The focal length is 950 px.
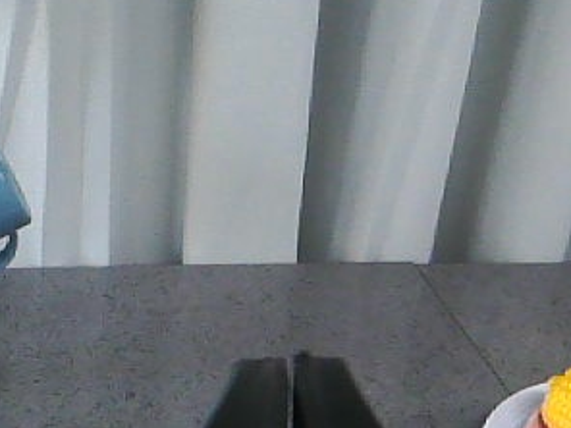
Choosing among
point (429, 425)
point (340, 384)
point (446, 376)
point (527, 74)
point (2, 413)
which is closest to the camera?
point (340, 384)

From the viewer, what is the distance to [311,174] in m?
0.771

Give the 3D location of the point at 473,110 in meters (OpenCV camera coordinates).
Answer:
(0.158, -0.087, 0.795)

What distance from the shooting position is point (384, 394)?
0.638 m

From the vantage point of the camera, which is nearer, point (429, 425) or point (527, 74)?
point (429, 425)

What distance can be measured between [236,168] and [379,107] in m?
0.122

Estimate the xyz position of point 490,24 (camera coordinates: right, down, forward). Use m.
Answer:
(0.164, -0.152, 0.758)

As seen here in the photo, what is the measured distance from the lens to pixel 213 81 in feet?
2.261

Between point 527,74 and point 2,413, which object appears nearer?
point 2,413

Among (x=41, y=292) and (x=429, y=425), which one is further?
(x=41, y=292)

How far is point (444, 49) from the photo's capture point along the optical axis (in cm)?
71.8

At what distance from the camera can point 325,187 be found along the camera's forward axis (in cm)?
77.8

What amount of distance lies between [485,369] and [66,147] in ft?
1.115

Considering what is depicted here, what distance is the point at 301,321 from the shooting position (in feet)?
2.314

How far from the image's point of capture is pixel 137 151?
71.8 cm

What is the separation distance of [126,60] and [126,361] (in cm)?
21.2

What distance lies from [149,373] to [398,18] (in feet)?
1.034

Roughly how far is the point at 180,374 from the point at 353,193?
230 millimetres

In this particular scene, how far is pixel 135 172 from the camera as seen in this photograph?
725mm

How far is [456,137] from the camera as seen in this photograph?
0.798 metres

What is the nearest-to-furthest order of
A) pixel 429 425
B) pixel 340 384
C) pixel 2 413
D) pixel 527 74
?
pixel 340 384, pixel 2 413, pixel 429 425, pixel 527 74

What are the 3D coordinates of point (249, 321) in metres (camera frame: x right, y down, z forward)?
(-0.026, 0.078, 0.696)

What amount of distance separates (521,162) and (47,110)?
0.398 meters
